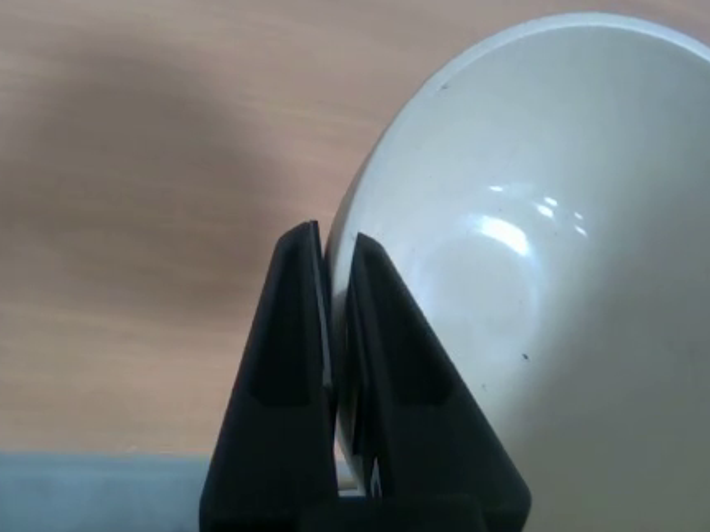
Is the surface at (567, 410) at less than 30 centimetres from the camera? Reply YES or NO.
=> YES
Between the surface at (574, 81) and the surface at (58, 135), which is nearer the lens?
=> The surface at (574, 81)
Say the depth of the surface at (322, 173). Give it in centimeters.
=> 32.1 centimetres
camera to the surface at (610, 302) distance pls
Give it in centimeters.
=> 18.5 centimetres
